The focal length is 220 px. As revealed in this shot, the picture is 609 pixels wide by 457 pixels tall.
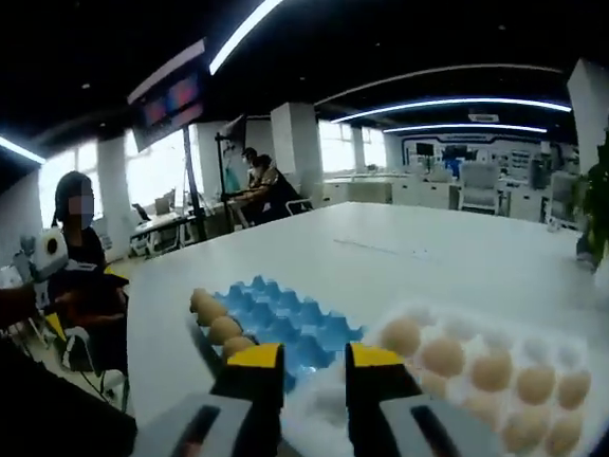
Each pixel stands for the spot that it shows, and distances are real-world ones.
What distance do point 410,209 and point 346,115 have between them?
5.58m

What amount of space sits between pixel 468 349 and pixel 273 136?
5.08 m

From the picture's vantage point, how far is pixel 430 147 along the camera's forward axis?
16.245 feet

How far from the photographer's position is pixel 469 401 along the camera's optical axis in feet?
0.29

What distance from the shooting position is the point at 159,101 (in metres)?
0.73

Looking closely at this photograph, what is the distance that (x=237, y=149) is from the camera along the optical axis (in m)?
1.86

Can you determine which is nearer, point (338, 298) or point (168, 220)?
point (338, 298)

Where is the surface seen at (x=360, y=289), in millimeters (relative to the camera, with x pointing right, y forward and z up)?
(98, 376, -108)

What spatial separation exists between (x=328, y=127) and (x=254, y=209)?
4.36 m

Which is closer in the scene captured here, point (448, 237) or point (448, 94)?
point (448, 237)

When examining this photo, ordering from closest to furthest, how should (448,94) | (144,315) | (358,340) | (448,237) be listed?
(358,340) → (144,315) → (448,237) → (448,94)

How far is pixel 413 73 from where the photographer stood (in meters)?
2.78

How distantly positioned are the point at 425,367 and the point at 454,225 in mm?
646

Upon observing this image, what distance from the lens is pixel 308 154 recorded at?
15.172 ft

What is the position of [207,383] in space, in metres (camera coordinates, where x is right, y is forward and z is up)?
(-0.116, 0.194, -0.177)

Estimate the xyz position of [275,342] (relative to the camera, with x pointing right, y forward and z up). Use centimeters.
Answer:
(-3.5, 23.1, -13.0)

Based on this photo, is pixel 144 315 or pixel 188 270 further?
pixel 188 270

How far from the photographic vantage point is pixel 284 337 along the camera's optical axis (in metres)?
0.24

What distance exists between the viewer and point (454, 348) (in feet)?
0.47

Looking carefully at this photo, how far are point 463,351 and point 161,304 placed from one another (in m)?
0.51

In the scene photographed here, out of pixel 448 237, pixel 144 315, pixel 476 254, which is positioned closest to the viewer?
pixel 144 315

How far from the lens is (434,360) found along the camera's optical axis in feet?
0.47

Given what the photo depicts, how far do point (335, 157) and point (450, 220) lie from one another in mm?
5771
